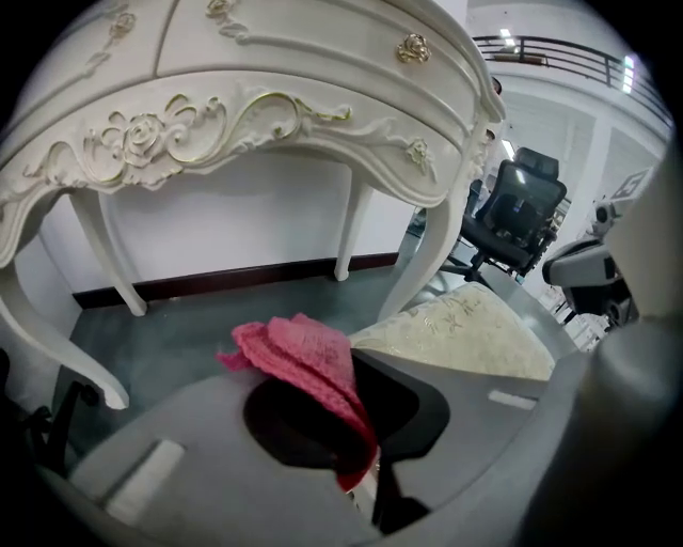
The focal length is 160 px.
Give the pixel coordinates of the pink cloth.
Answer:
(301, 359)

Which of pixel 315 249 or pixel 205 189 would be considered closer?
pixel 205 189

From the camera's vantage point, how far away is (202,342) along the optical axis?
45.2 centimetres

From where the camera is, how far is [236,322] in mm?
551

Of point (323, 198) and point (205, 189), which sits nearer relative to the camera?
point (205, 189)

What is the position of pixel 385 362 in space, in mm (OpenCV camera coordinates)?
(25, 51, 79)

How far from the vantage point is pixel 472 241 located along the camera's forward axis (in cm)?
74.1

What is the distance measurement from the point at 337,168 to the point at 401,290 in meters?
0.494

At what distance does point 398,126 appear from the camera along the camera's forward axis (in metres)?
0.125

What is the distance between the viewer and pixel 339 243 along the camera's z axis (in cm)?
78.5

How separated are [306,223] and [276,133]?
0.558 m

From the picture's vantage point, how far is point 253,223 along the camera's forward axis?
0.547 m

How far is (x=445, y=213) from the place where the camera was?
283 mm

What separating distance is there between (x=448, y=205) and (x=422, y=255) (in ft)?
0.449

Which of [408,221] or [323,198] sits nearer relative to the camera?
[323,198]

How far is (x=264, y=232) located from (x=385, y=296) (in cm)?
66.2

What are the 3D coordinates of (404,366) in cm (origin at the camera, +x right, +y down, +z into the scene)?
(3.3, 4.9, 7.1)

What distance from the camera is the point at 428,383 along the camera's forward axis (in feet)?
0.175
